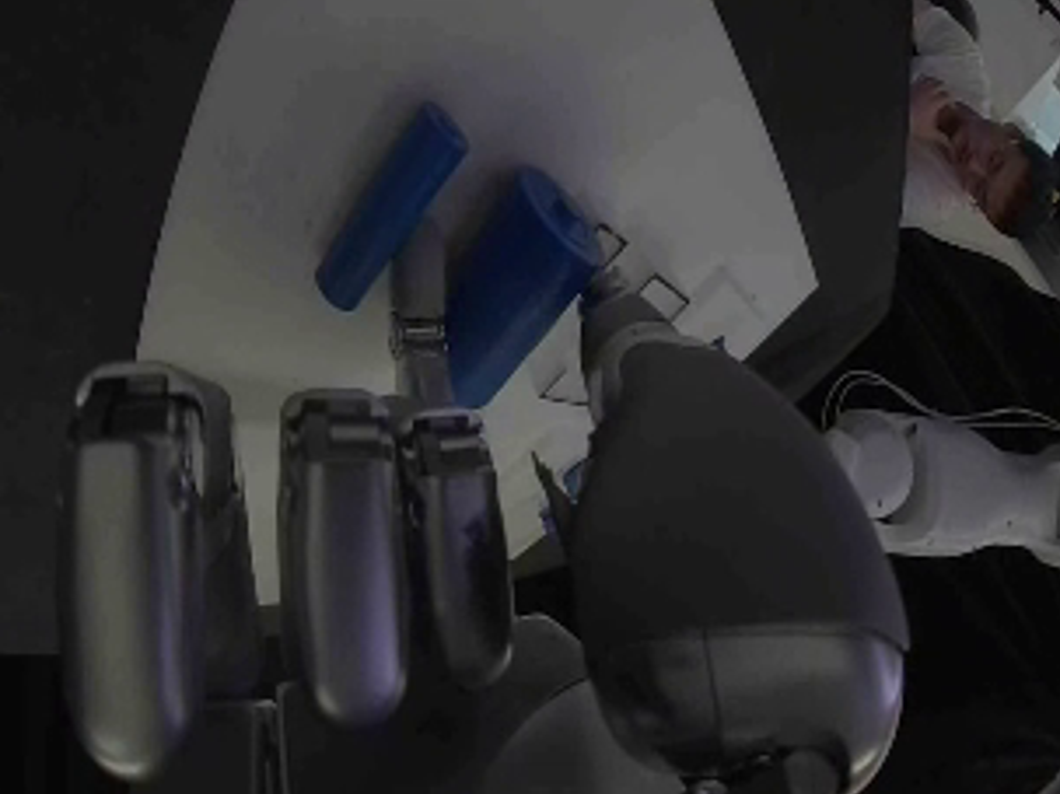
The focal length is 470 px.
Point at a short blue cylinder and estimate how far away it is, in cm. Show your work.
Location: (432, 141)
Edge pixels: (326, 300), (450, 118)
Apparent size = √((450 − 326)² + (300 − 118)²) = 220 px
Real size ≈ 5.1 cm
Depth = focal length × real size / apparent size = 470 × 5.1 / 220 = 10.9 cm
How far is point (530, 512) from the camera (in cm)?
38.3
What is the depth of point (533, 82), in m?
0.12
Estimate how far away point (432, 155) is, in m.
0.11
